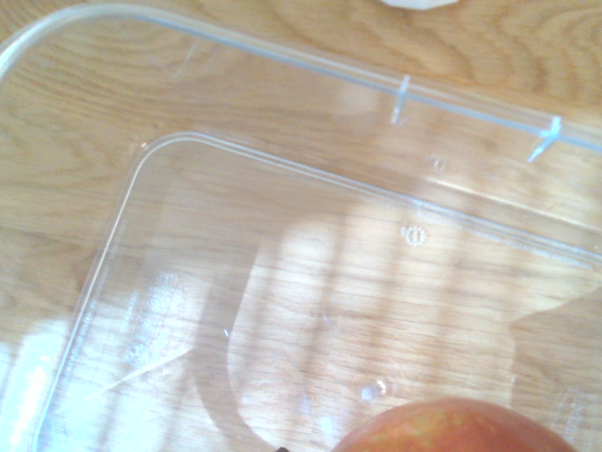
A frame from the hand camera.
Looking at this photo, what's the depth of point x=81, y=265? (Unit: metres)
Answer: 0.357
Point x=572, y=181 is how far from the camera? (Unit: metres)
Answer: 0.348
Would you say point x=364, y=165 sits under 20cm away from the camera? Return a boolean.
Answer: False
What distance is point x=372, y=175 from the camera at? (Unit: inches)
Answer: 14.1
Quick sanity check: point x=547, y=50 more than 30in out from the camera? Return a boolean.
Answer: False
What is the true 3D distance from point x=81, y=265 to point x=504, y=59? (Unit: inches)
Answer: 11.7
